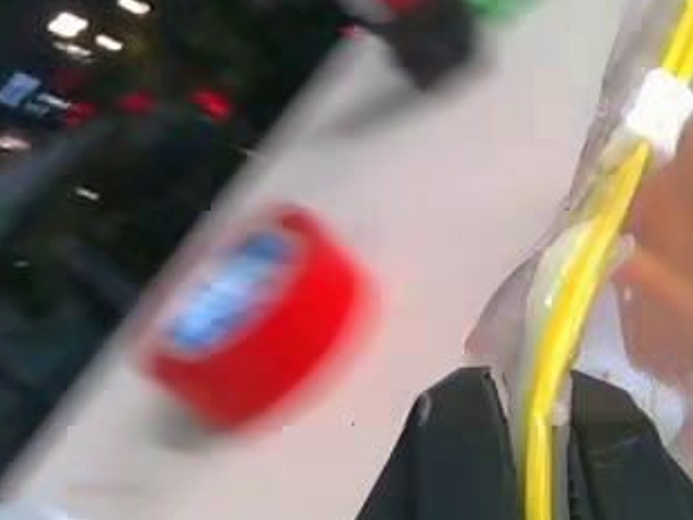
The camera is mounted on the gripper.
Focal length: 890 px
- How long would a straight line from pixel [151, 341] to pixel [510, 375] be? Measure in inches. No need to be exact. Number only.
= 14
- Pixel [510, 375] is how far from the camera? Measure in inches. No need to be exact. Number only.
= 3
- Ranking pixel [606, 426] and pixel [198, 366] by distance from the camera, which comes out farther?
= pixel [198, 366]
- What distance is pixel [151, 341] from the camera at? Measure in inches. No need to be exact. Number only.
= 17
